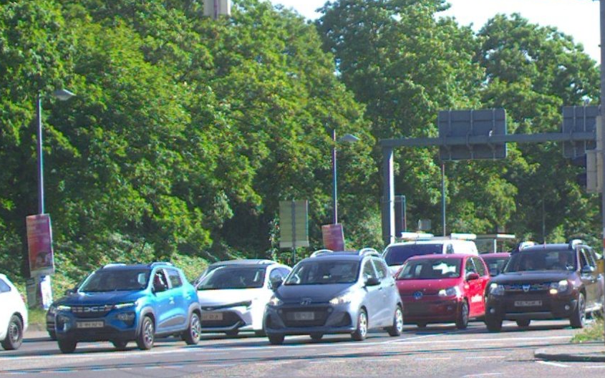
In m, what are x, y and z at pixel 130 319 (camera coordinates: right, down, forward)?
(-2.87, 2.16, 41.10)

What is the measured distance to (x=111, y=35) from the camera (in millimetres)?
70603

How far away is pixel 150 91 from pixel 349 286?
2936 centimetres

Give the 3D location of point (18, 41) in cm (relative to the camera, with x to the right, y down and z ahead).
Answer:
(-681, -353, 5945)

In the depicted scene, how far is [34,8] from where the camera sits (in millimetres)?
58943

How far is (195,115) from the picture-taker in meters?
69.8

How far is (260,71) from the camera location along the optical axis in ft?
256

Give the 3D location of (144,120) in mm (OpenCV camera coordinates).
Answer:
(-4426, -1909, 69172)

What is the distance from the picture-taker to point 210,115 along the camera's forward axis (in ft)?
234

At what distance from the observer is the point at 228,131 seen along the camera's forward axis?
2896 inches

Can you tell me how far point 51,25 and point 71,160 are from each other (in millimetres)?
7448

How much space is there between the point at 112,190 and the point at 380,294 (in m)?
28.0

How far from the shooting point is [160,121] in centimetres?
7411

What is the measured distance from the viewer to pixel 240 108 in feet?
238

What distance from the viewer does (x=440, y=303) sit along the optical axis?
47.3 m

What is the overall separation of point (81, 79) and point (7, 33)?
10.8 ft
